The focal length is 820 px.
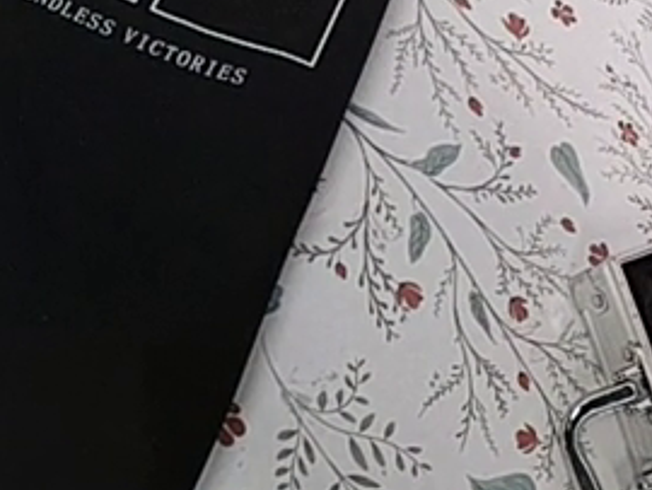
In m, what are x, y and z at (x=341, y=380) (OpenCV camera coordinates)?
(0.006, 0.050, 0.304)

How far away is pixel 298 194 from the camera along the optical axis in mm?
307

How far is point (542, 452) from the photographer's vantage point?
327 millimetres

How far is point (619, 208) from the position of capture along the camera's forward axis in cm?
39.2

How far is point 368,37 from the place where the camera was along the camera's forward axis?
341 mm

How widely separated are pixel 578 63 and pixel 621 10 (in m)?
0.067

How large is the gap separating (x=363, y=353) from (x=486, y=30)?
0.605 ft

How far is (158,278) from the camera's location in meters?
0.280

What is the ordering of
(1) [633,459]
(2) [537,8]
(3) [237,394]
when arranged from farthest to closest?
(2) [537,8], (1) [633,459], (3) [237,394]

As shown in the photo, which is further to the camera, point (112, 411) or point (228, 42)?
point (228, 42)

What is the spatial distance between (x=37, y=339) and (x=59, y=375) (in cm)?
1.4

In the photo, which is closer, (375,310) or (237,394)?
(237,394)

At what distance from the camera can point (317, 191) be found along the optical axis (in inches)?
12.88

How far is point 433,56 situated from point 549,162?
0.074 m

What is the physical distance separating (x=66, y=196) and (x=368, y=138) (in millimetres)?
130

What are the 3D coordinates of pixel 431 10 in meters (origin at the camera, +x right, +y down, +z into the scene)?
(0.052, -0.113, 0.388)

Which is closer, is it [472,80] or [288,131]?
[288,131]

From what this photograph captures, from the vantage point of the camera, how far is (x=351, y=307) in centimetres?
31.6

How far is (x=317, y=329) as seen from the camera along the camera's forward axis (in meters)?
0.307

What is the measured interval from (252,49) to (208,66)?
2.0 centimetres

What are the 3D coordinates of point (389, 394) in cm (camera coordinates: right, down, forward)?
(2.5, 5.7, 31.0)

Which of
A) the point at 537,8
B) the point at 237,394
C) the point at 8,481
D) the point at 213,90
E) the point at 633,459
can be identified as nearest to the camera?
the point at 8,481

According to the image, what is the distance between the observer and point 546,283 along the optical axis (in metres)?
0.357
